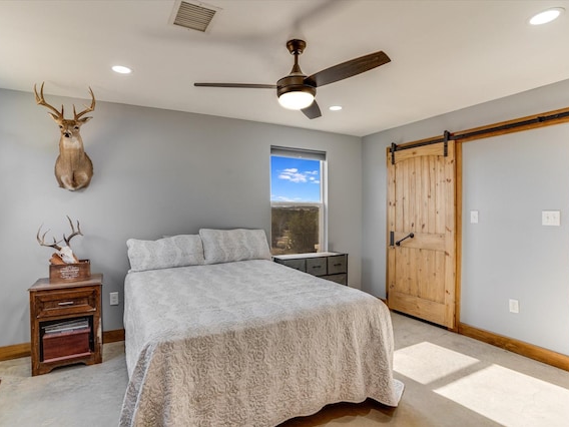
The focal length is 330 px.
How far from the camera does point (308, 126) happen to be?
14.5ft

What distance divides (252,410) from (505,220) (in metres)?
2.95

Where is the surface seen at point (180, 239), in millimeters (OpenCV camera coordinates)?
(-1075, 265, 3411)

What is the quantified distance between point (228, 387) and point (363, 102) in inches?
113

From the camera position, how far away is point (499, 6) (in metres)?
1.79

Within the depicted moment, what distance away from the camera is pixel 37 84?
115 inches

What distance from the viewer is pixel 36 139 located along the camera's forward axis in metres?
3.12

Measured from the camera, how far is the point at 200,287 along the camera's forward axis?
2.49 m

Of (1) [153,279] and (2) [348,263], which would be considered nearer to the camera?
(1) [153,279]

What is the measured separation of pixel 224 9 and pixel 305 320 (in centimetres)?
182

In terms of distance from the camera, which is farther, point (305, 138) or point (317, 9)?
point (305, 138)

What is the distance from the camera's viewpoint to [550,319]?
114 inches

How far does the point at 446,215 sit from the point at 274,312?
2689 millimetres

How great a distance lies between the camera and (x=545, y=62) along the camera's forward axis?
246 cm

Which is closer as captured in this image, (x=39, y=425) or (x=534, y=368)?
(x=39, y=425)

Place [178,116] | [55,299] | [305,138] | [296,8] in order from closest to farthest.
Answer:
[296,8] → [55,299] → [178,116] → [305,138]

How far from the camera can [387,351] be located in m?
2.15

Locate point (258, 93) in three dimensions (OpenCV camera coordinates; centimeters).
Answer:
(-24, -113, 311)

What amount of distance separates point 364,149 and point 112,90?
3395 millimetres

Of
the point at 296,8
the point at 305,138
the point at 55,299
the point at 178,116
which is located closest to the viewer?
the point at 296,8

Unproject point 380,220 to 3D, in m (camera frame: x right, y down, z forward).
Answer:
(1.36, 0.09, 4.67)

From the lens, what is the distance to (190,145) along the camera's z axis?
12.4 ft

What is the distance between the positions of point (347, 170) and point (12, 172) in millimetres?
3897
